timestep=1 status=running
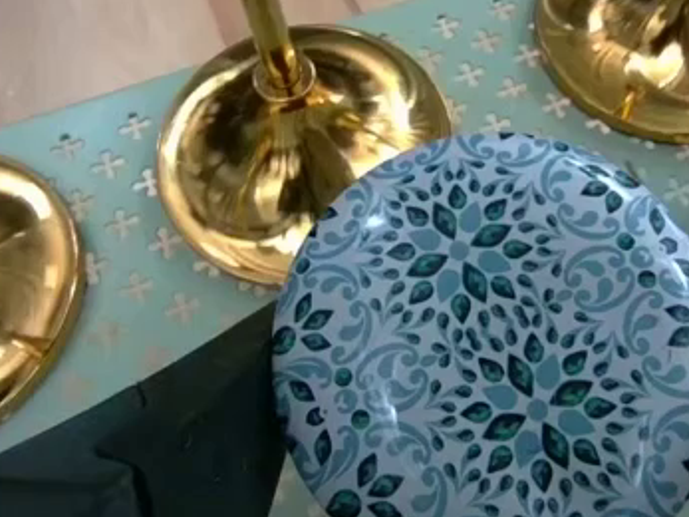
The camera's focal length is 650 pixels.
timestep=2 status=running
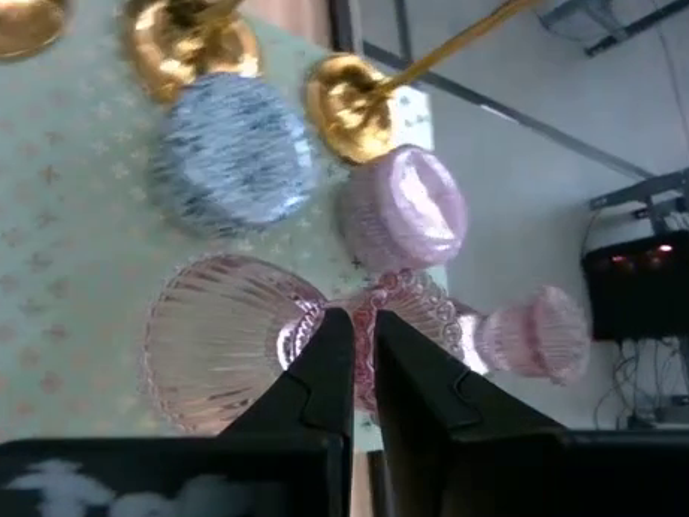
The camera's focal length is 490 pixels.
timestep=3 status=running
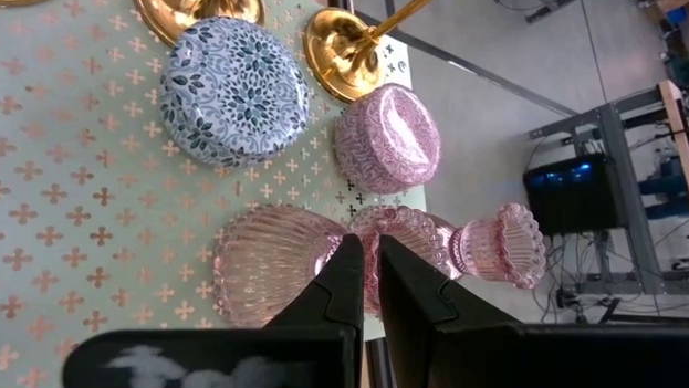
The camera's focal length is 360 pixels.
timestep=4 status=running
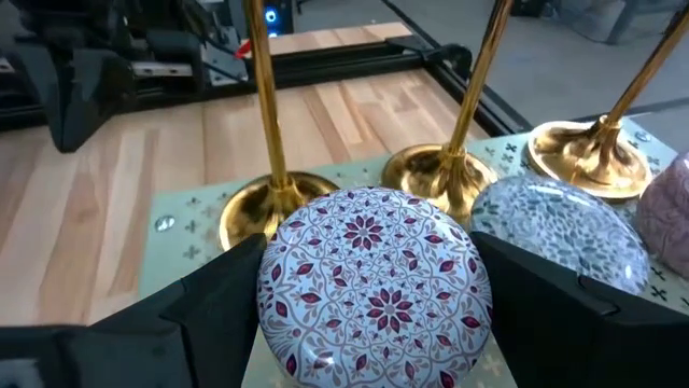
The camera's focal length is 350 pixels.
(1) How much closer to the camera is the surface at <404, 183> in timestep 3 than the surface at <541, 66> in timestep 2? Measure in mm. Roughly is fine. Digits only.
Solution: 2616
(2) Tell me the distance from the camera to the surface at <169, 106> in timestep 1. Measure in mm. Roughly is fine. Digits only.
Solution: 159
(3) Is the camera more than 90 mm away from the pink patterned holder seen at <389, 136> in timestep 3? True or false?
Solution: true
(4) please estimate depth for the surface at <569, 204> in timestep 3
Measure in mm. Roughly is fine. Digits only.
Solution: 2238
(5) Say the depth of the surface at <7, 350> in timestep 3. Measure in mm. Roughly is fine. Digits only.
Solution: 119
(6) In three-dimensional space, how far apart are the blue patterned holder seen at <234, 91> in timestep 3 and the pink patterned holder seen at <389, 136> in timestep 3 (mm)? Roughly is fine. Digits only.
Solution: 85
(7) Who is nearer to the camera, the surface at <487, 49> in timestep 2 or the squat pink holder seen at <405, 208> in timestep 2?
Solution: squat pink holder seen at <405, 208> in timestep 2
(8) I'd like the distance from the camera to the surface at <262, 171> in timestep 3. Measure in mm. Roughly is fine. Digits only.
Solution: 191
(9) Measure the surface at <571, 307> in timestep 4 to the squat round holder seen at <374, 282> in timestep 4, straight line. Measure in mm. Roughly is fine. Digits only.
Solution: 40
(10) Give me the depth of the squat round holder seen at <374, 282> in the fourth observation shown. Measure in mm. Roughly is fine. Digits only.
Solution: 85
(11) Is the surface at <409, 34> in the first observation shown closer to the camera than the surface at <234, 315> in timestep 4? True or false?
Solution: false
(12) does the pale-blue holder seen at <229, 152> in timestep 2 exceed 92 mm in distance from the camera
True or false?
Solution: true
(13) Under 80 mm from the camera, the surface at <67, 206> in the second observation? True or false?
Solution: false
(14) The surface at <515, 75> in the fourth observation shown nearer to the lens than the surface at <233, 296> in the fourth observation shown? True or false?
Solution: false
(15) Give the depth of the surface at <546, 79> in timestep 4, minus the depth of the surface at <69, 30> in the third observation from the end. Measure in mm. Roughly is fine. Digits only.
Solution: 2061
